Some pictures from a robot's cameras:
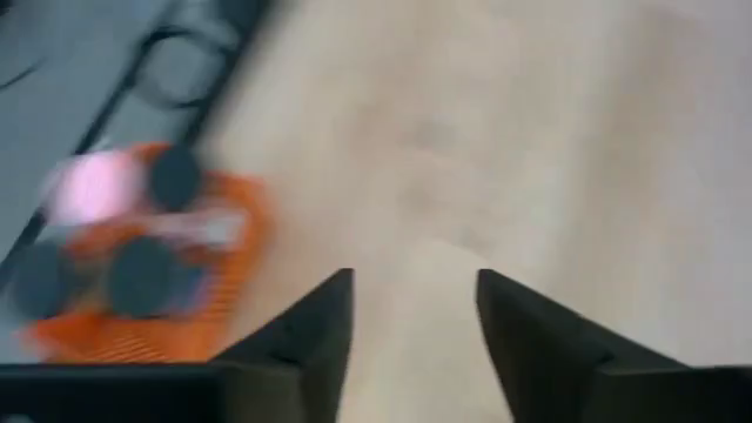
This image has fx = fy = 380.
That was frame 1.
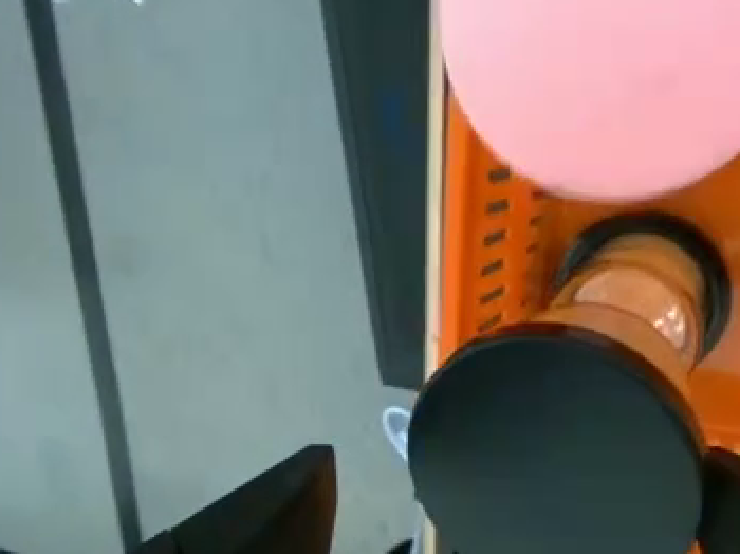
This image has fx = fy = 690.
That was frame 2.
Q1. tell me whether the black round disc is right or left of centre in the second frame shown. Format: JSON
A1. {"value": "right"}

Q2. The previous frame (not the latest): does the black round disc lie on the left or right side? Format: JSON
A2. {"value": "left"}

